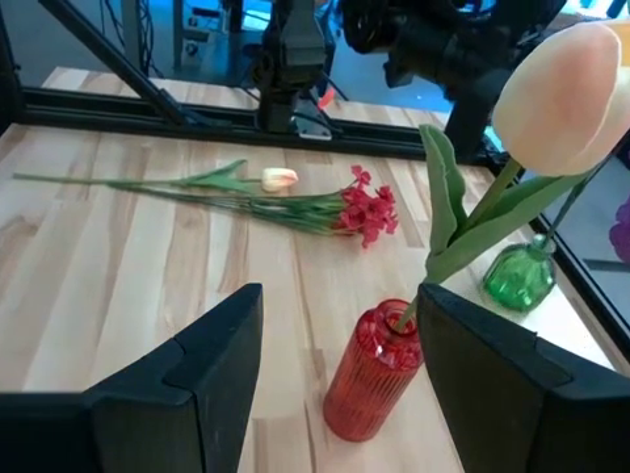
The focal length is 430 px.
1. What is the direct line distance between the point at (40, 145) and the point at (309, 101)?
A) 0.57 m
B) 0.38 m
B)
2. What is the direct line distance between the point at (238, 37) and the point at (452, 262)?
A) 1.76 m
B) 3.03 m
B)
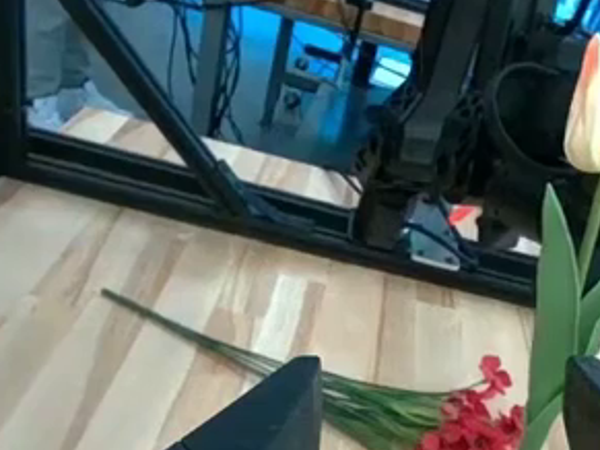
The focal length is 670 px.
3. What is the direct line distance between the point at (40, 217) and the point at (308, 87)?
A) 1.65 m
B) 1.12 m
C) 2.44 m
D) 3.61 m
C)
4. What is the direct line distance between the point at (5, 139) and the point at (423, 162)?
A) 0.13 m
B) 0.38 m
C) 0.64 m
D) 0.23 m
B)
